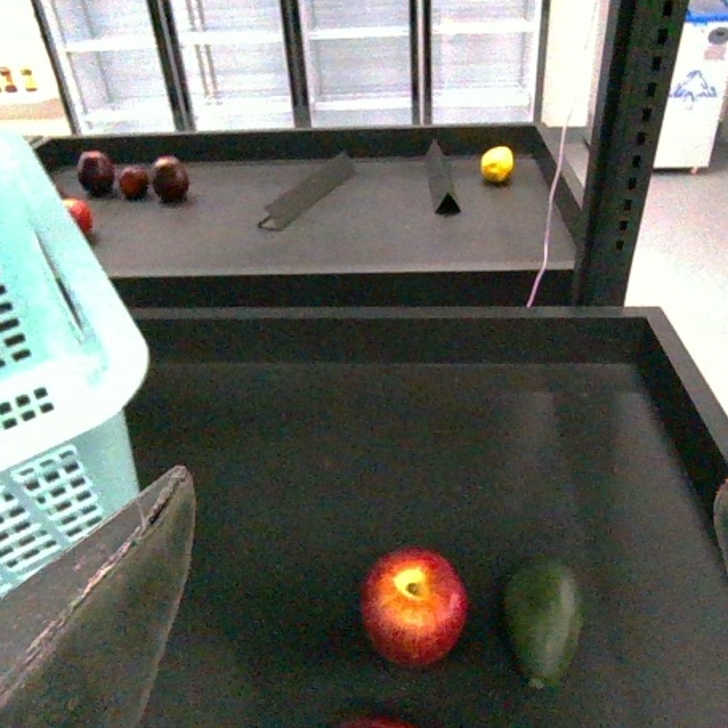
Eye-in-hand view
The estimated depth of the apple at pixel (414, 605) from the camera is 0.455 m.
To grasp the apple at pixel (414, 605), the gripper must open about 0.078 m.
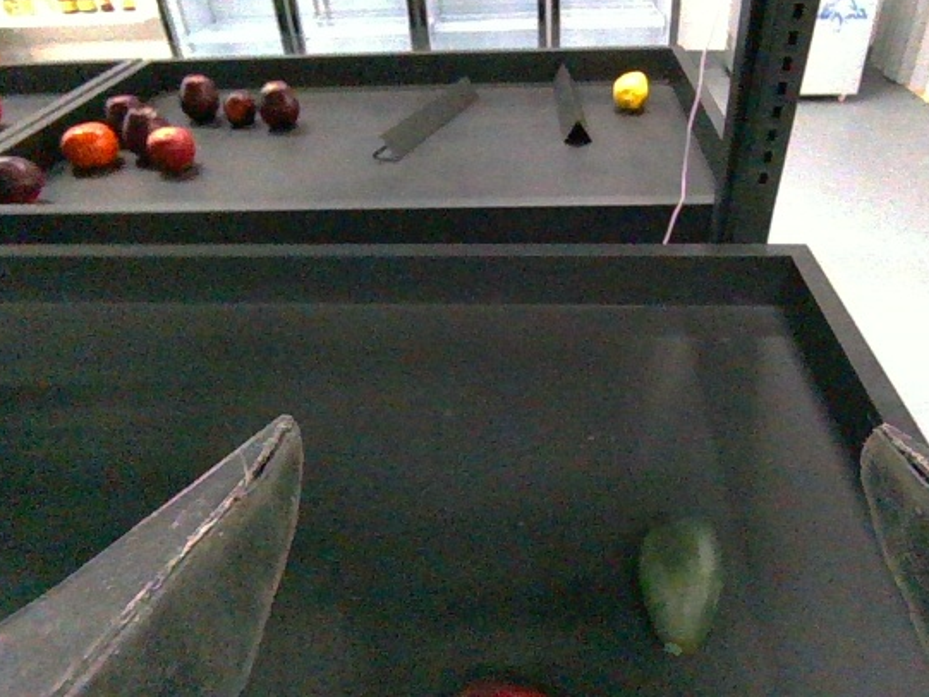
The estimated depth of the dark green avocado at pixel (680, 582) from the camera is 0.466 m.
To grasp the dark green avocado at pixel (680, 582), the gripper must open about 0.057 m.
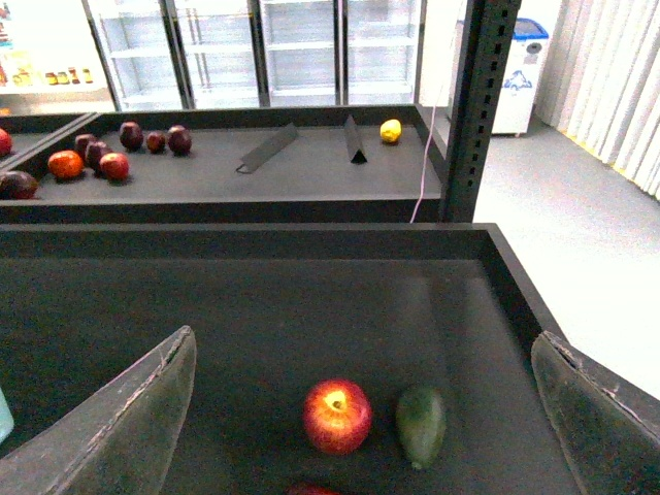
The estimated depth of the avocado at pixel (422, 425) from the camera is 0.467 m.
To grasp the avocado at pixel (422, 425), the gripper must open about 0.056 m.
